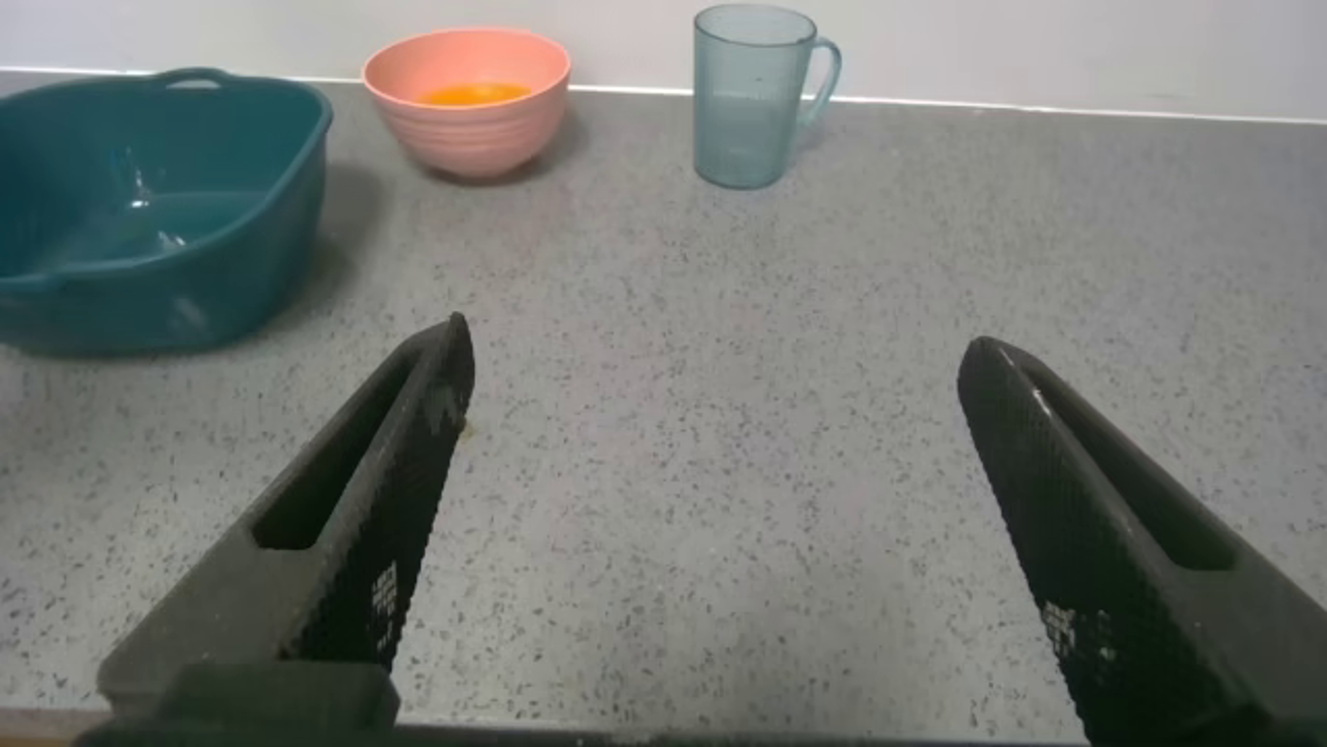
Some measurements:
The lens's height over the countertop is 26.2 centimetres.
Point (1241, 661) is 19.8 centimetres above the countertop.
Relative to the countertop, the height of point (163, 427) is 0.0 centimetres.
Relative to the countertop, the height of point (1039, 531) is 18.0 centimetres.
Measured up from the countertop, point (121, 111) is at 6.6 centimetres.
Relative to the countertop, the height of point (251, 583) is 19.5 centimetres.
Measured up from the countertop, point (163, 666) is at 19.7 centimetres.
